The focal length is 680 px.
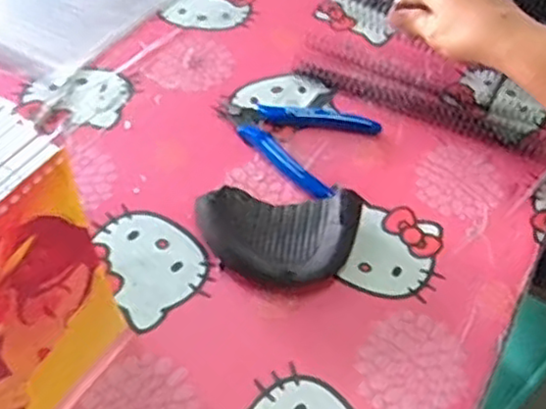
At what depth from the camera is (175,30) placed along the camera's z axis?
0.592 metres

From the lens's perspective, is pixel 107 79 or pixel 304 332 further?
pixel 107 79

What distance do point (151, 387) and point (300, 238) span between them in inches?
4.85

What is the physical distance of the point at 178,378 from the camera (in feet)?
1.296

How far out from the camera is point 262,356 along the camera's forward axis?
0.403m

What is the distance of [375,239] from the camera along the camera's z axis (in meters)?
0.455

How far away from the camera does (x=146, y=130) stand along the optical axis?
0.517m

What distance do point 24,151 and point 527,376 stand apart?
74.7 cm

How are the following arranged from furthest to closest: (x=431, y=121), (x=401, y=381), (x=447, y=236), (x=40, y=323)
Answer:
(x=431, y=121) > (x=447, y=236) > (x=401, y=381) > (x=40, y=323)

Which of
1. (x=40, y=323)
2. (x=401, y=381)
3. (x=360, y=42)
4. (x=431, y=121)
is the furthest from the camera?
(x=360, y=42)

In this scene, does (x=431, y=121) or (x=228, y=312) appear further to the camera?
(x=431, y=121)

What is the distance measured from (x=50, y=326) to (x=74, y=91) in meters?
0.238

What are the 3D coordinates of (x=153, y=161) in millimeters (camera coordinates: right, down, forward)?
(-85, -32, 499)

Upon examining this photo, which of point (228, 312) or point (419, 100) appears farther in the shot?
point (419, 100)

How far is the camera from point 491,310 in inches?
16.60

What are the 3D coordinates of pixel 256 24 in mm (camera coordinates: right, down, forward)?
(-15, -161, 604)

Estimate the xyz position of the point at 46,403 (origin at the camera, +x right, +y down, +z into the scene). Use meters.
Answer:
(-0.128, 0.112, 0.412)

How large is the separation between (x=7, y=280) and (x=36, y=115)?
0.238m

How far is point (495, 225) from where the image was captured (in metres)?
0.465

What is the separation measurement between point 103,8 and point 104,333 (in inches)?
12.49

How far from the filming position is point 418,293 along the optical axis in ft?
1.416

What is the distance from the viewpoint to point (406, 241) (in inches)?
17.98

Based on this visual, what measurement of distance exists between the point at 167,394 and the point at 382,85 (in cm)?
29.3
